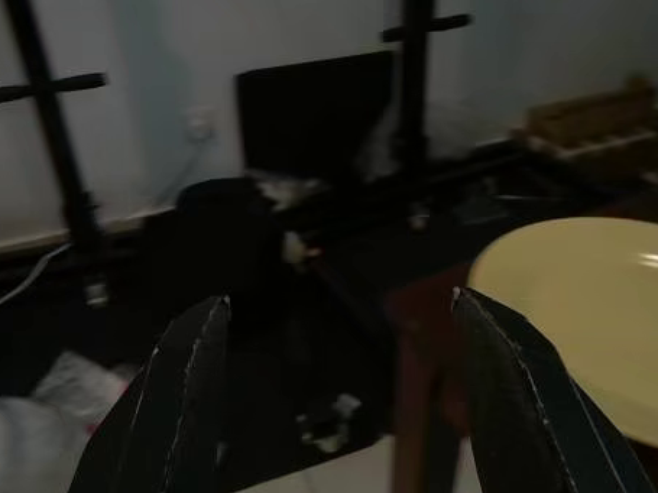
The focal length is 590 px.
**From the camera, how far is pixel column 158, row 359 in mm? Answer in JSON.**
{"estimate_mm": 87}

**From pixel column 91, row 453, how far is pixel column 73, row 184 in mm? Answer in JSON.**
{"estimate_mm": 1338}

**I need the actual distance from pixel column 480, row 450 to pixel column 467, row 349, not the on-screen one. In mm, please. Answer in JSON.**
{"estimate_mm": 21}

